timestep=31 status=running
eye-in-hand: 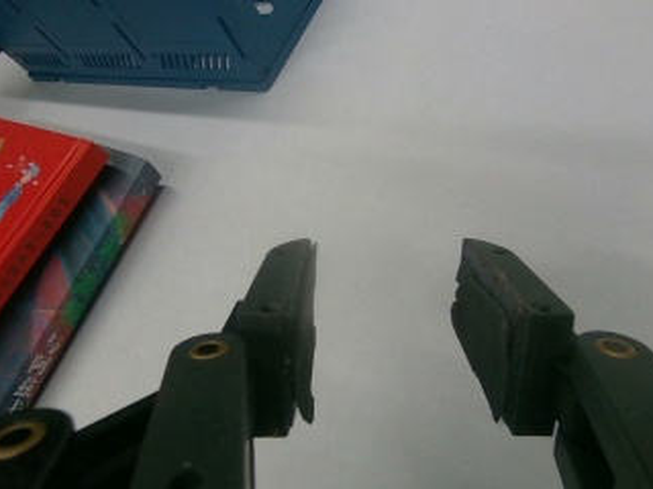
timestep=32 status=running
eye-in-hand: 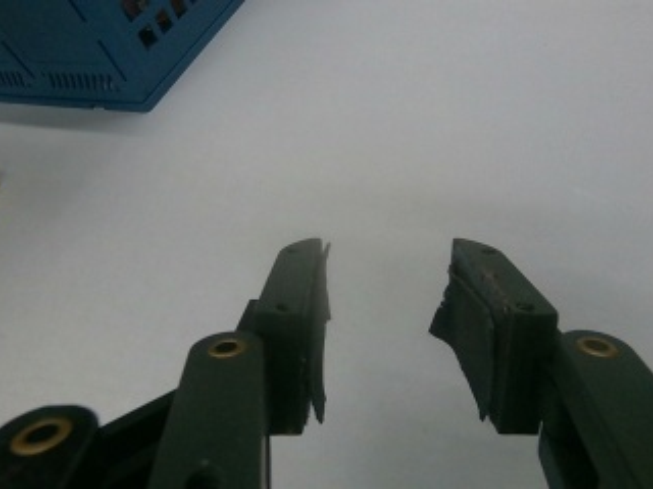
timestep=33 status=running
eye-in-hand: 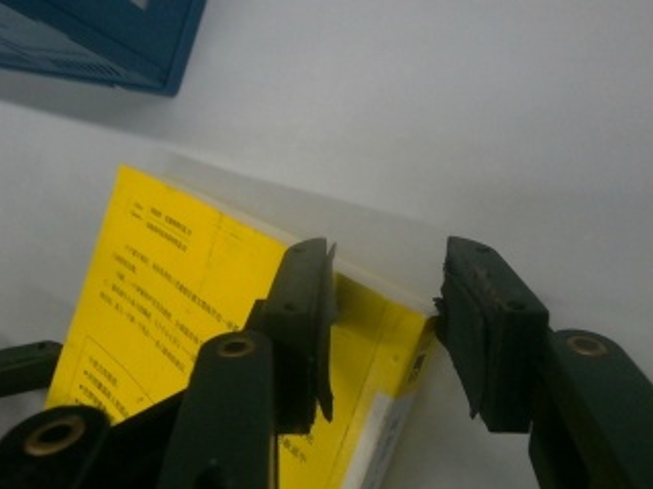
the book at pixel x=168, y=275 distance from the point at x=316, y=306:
0.085 metres
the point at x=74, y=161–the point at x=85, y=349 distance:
0.111 metres
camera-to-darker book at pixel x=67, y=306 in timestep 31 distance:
0.204 metres
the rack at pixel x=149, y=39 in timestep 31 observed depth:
0.253 metres
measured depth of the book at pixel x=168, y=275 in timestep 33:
0.146 metres
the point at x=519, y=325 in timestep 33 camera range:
0.067 metres
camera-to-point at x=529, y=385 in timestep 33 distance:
0.070 metres
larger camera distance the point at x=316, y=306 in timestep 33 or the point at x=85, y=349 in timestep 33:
the point at x=85, y=349 in timestep 33
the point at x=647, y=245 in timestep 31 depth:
0.138 metres
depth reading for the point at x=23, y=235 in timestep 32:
0.238 metres
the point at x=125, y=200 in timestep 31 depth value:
0.219 metres
